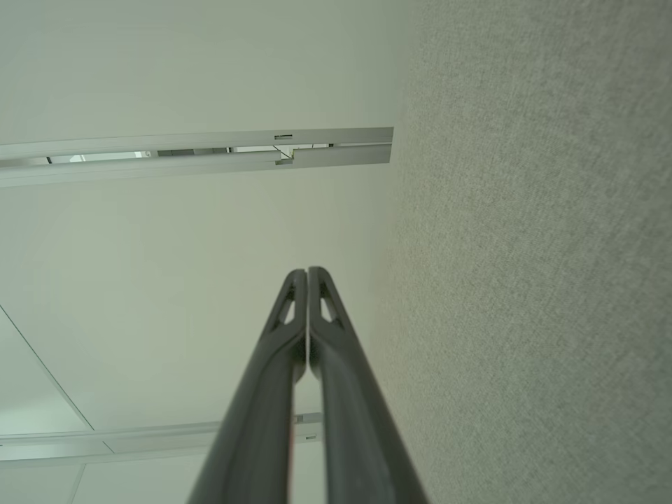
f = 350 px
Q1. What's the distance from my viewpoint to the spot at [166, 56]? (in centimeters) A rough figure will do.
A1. 56 cm.

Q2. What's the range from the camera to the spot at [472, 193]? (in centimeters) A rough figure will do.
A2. 23 cm.

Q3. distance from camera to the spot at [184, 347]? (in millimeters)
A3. 951 mm.

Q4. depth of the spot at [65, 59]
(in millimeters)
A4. 533 mm.

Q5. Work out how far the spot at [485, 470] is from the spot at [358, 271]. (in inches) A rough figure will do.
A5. 26 in.

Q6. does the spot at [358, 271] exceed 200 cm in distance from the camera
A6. No.

